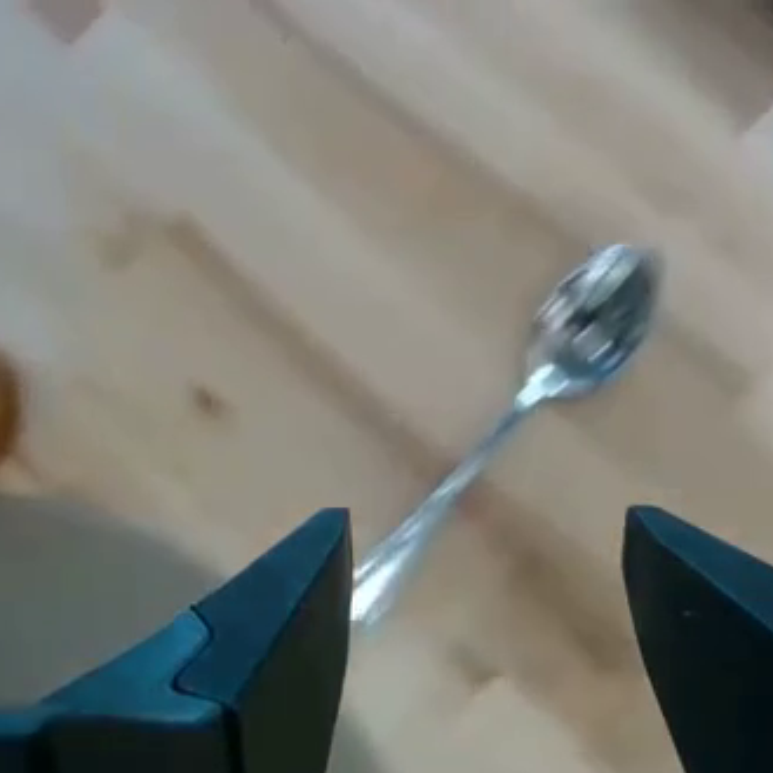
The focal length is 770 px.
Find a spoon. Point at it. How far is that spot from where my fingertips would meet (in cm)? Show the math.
Where the fingertips would meet: at (508, 550), depth ~ 10.9 cm
Spoon: at (590, 320), depth ~ 28.5 cm
Ahead = object depth - fingertip depth = 28.5 - 10.9 = 17.6 cm
Right of the fingertips ~ 4.8 cm
Down from the fingertips ~ -5.5 cm
Total distance = sqrt(ahead**2 + right**2 + down**2) = sqrt(17.6**2 + 4.8**2 + (-5.5)**2) = 19.1 cm
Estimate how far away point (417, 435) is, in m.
0.30
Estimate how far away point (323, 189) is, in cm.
32.0
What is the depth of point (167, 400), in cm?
31.2
